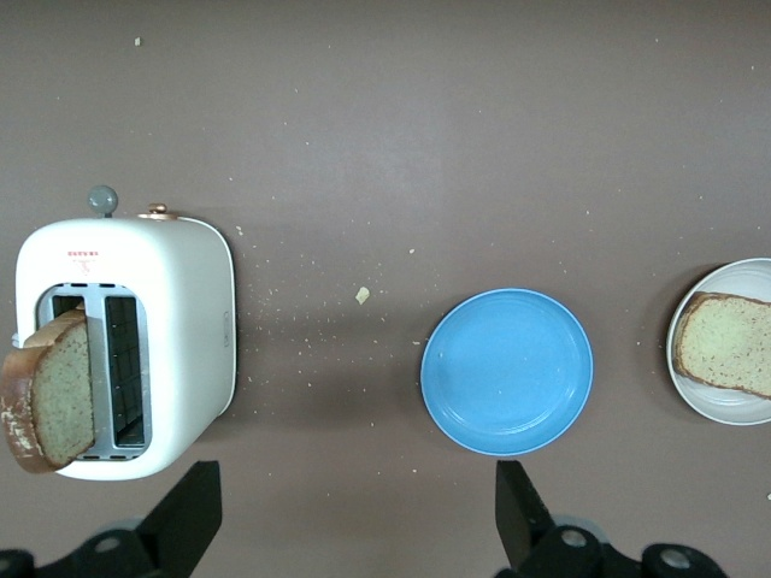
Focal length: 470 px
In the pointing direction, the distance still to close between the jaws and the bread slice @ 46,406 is 0.159 metres.
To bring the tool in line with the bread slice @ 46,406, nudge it left.
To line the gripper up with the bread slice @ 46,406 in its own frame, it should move 0.231 metres left and 0.031 metres down.
